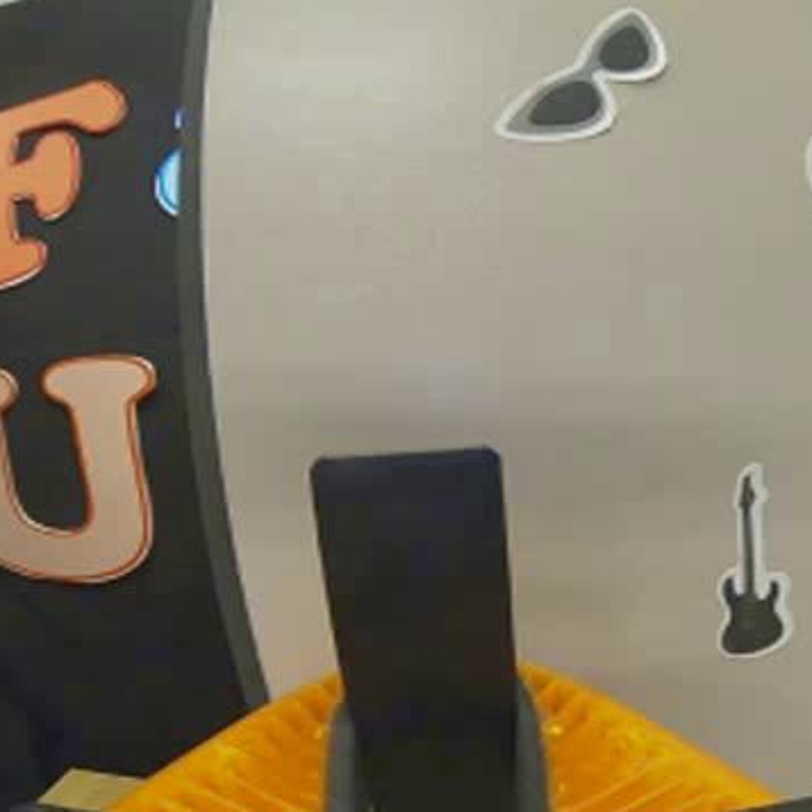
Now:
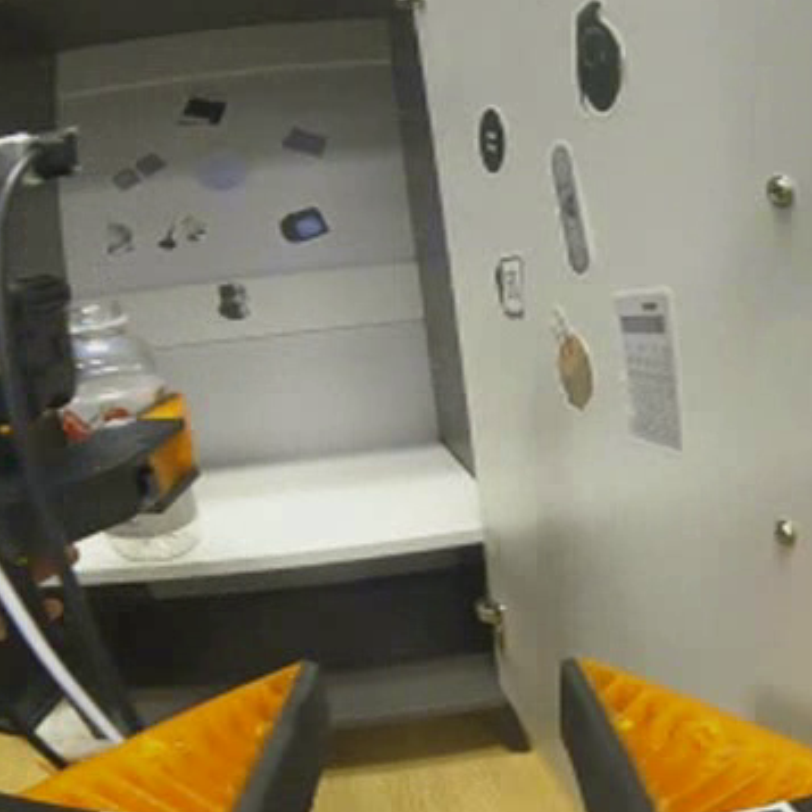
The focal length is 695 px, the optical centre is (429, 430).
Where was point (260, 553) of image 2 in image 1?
hidden
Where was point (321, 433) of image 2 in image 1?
hidden
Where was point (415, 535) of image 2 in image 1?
hidden
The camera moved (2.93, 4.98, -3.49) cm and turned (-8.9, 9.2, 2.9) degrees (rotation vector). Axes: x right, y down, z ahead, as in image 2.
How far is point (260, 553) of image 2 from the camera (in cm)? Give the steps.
Same point in image 1: hidden, so can't triangulate
Depth ≈ 50.8 cm
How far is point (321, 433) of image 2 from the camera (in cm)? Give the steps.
Same point in image 1: hidden, so can't triangulate
Depth ≈ 81.2 cm
